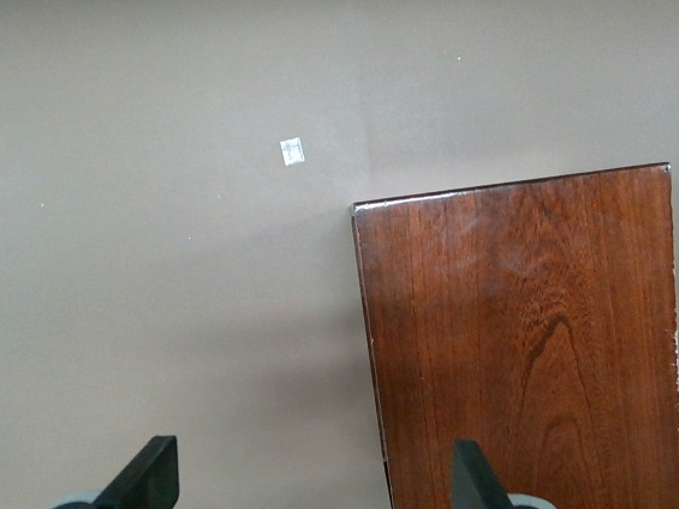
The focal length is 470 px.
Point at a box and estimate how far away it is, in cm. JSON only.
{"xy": [534, 353], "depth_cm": 38.6}
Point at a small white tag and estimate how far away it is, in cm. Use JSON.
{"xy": [292, 153], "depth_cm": 56.0}
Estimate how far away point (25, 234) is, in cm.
56.4
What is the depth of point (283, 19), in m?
0.540
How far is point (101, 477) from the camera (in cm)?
60.5
